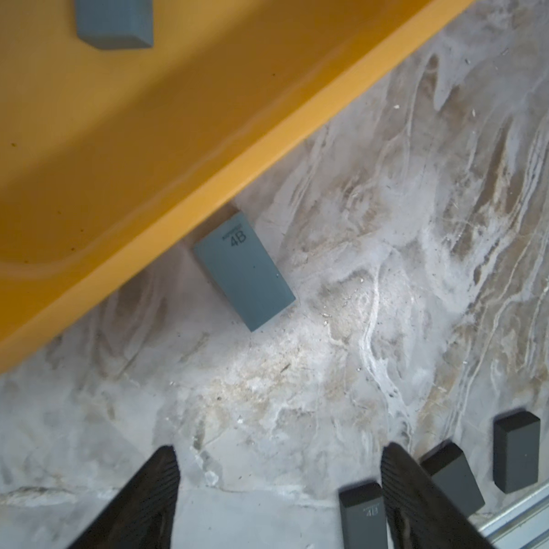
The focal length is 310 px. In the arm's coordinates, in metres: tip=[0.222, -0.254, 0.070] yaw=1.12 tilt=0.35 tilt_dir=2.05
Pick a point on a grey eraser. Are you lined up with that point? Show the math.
Grey eraser: at (243, 271)
Spot straight below the gripper: (255, 370)
Gap right in the image ~ -0.007 m
Gap up in the image ~ 0.048 m
Image right, in the arm's axes = (cos(yaw), sin(yaw)) = (cos(1.12), sin(1.12)) = (0.436, 0.900)
Image up, in the arm's axes = (-sin(yaw), cos(yaw)) = (-0.900, 0.436)
Move = gap right * image right + gap up * image up = -0.007 * (0.436, 0.900) + 0.048 * (-0.900, 0.436) = (-0.046, 0.015) m
Target = tip + move = (0.222, -0.254) + (-0.046, 0.015) = (0.176, -0.239) m
Distance to move = sqrt((-0.046)**2 + 0.015**2) = 0.048 m
Lined up (within 0.02 m)? 0.048 >= 0.02, so no
